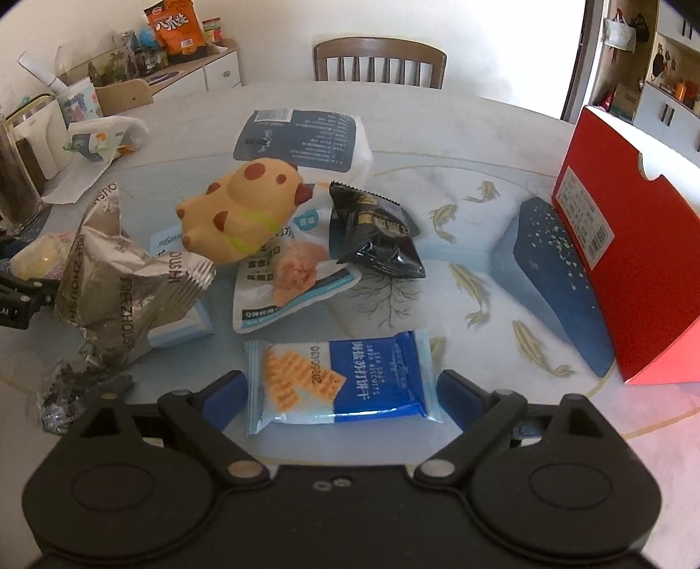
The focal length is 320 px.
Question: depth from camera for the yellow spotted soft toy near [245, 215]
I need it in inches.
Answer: 6.3 inches

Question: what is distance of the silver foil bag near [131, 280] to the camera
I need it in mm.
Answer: 130 millimetres

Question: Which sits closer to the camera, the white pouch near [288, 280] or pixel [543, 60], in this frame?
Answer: the white pouch near [288, 280]

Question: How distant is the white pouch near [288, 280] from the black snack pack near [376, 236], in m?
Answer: 0.055 metres

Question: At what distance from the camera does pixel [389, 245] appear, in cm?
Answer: 18.1 centimetres

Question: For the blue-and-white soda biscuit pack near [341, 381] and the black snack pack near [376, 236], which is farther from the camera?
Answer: the black snack pack

